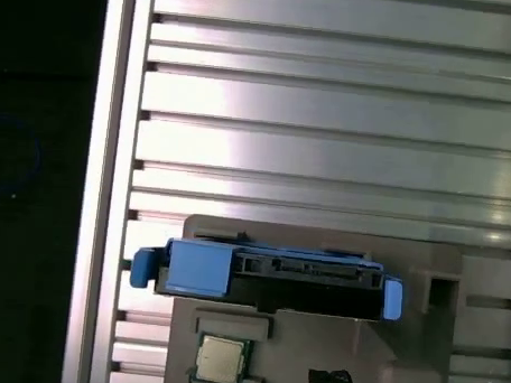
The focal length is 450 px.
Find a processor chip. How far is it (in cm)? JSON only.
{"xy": [222, 355], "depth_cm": 32.8}
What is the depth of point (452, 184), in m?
0.355
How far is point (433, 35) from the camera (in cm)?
35.7
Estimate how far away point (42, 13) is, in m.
1.182
